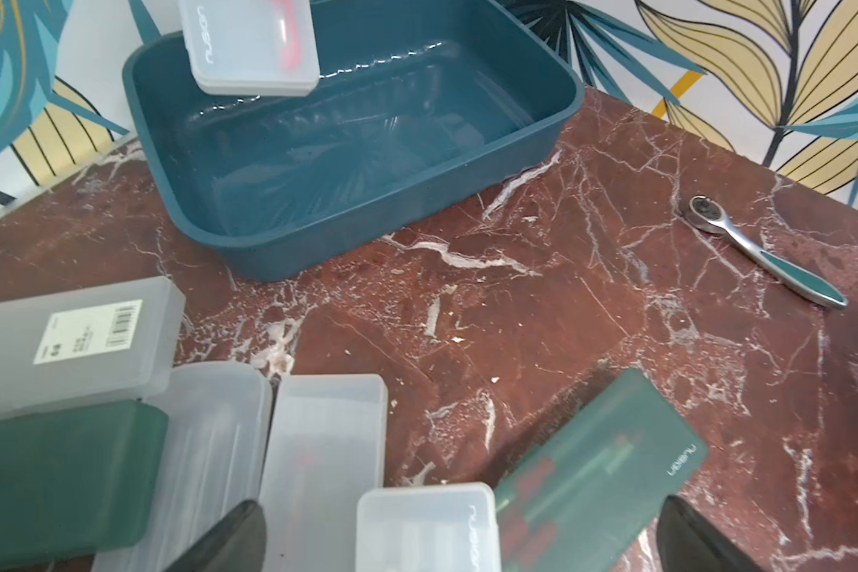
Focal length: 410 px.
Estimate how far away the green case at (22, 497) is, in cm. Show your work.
Real size: about 7.6 cm
Opposite edges: (10, 419), (33, 563)
Size in pixels = sqrt((33 - 10)^2 + (563 - 419)^2) = 146 px
Depth = focal length * real size / size in pixels = 410 * 7.6 / 146 = 21.3 cm
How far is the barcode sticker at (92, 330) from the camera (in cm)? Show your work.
Real size: about 5.7 cm
Opposite edges: (41, 339), (136, 323)
Size in pixels = sqrt((136 - 41)^2 + (339 - 323)^2) = 96 px
Depth = focal length * real size / size in pixels = 410 * 5.7 / 96 = 24.3 cm
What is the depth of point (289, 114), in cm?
42.1
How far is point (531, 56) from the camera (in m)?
0.415
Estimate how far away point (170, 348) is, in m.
0.269
